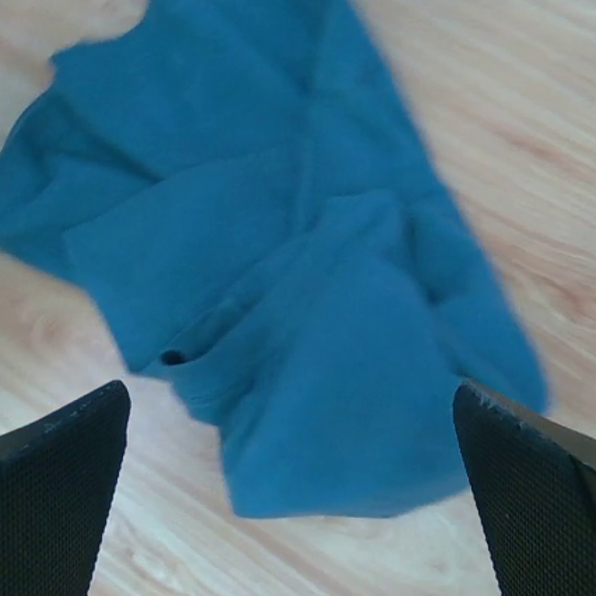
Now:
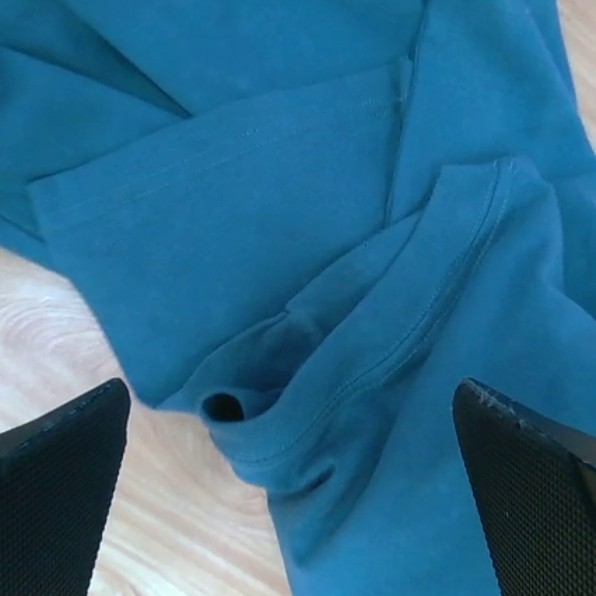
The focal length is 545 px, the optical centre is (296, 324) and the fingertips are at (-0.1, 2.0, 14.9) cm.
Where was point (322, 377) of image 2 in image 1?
[245, 341]
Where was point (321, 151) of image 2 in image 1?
[244, 196]
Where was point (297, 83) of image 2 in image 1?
[231, 156]
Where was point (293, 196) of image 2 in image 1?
[225, 225]
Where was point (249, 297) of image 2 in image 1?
[199, 293]
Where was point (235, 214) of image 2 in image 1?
[189, 240]
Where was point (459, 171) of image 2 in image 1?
[340, 200]
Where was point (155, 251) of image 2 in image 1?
[139, 267]
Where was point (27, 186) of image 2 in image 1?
[61, 233]
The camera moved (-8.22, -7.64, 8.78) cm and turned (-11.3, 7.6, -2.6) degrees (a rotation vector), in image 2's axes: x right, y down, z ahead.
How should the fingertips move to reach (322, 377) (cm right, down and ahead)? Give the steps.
In image 1: (245, 341)
Lens distortion: small
With the camera's turn undone = (245, 341) rotated by (11.3, -7.6, 2.6) degrees = (171, 228)
Shift in x = 171 − 322 = -151 px
Pixels from centre = 171 − 296 = -125 px
Depth = (focal length × move right − pixels from centre × move ahead) ÷ shift = (545 × (-8.22) − (-125) × 8.78) ÷ (-151) = (-4479.9 − (-1097.5)) ÷ (-151) = -3382.4 ÷ (-151) = 22.4 cm
Right of the camera = (x − centre x) × depth ÷ focal length = (322 − 296) × 22.4 ÷ 545 = 1.1 cm
Down from the camera = (y − centre y) × depth ÷ focal length = (377 − 324) × 22.4 ÷ 545 = 2.2 cm
From the fingertips = (right, down, depth) − fingertips = (1.1, 2.2, 22.4) − (-0.1, 2.0, 14.9) = (1.2, 0.2, 7.5) cm
Is that point where the fingertips would close? no
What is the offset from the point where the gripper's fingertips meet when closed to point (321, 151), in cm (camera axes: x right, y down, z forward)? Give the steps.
In image 1: (244, 196)
Lens distortion: small
With the camera's turn undone = (244, 196) rotated by (11.3, -7.6, 2.6) degrees = (172, 67)
Shift in x = 172 − 321 = -149 px
Pixels from centre = 172 − 296 = -124 px
Depth = (focal length × move right − pixels from centre × move ahead) ÷ shift = (545 × (-8.22) − (-124) × 8.78) ÷ (-149) = (-4479.9 − (-1088.72)) ÷ (-149) = -3391.18 ÷ (-149) = 22.8 cm
Right of the camera = (x − centre x) × depth ÷ focal length = (321 − 296) × 22.8 ÷ 545 = 1.0 cm
Down from the camera = (y − centre y) × depth ÷ focal length = (151 − 324) × 22.8 ÷ 545 = -7.2 cm
From the fingertips = (right, down, depth) − fingertips = (1.0, -7.2, 22.8) − (-0.1, 2.0, 14.9) = (1.1, -9.2, 7.9) cm
Is that point where the fingertips would close? no
